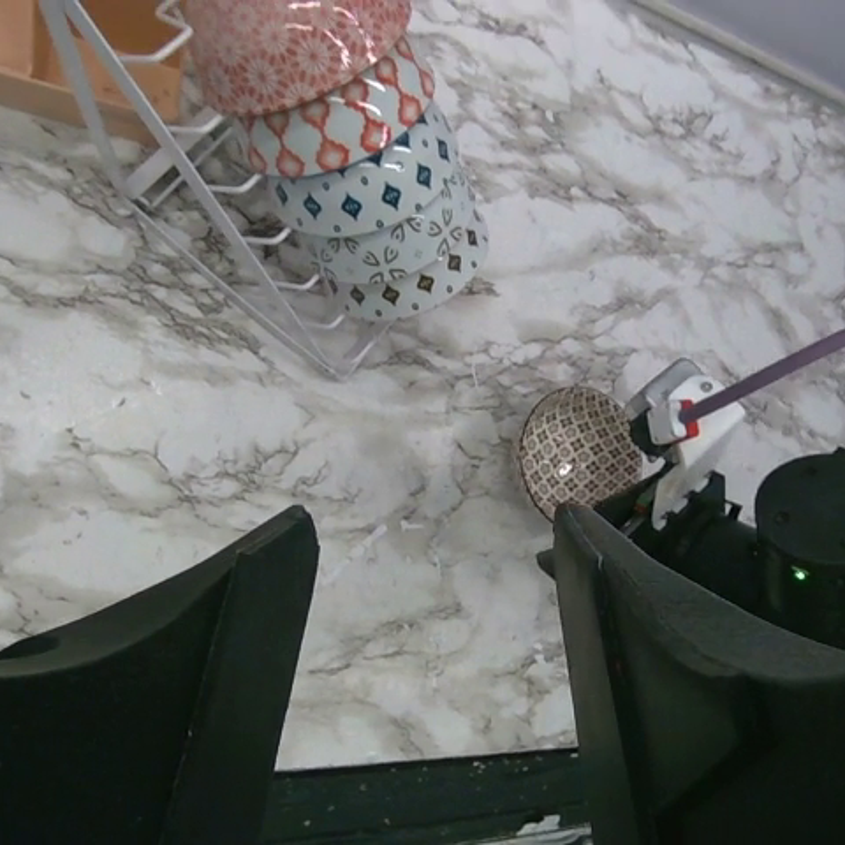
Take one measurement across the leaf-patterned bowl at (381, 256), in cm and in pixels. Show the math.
Physical size ≈ 10.5 cm
Edge pixels: (315, 270), (475, 206)
Apparent size = √((475 - 315)² + (270 - 206)²) = 172 px
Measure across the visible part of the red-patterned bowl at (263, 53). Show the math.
Physical size ≈ 9.0 cm
Edge pixels: (192, 58), (381, 58)
Apparent size = 381 - 192 = 189 px
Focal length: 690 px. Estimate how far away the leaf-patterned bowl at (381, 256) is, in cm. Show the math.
Distance from the camera = focal length × physical size / apparent size = 690 × 10.5 / 172 = 42.1 cm
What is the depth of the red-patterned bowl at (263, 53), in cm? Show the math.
Distance from the camera = focal length × physical size / apparent size = 690 × 9.0 / 189 = 32.9 cm
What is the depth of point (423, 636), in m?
0.533
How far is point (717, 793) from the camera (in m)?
0.061
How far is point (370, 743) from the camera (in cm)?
50.7
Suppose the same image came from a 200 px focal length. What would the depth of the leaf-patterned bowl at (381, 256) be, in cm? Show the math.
Distance from the camera = focal length × physical size / apparent size = 200 × 10.5 / 172 = 12.2 cm
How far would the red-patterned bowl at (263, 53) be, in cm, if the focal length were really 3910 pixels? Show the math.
Distance from the camera = focal length × physical size / apparent size = 3910 × 9.0 / 189 = 186.2 cm
